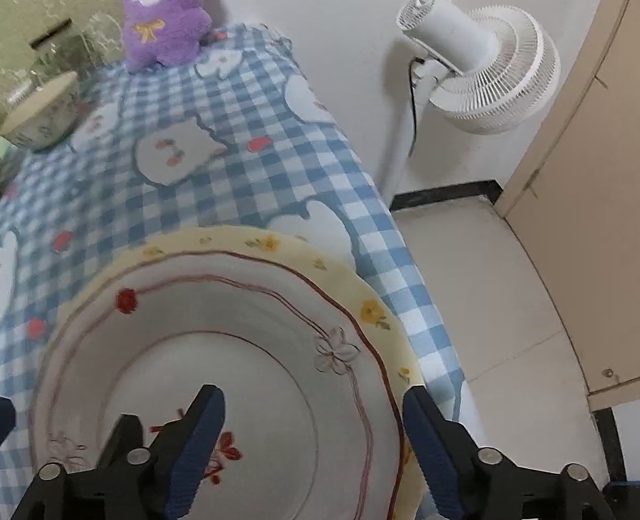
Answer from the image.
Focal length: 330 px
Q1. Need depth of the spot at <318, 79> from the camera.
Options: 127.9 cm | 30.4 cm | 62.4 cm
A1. 62.4 cm

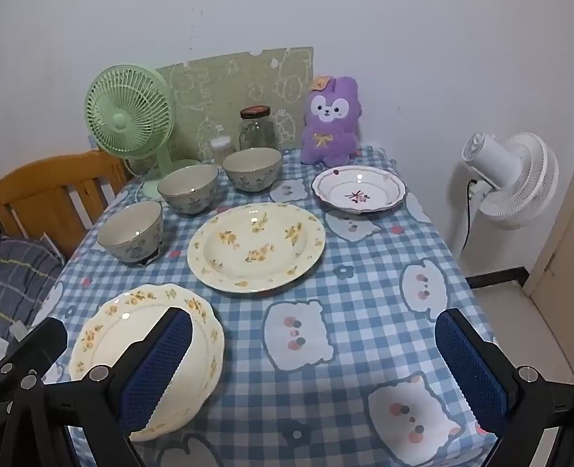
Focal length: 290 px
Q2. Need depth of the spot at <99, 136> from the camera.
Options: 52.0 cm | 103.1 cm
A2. 52.0 cm

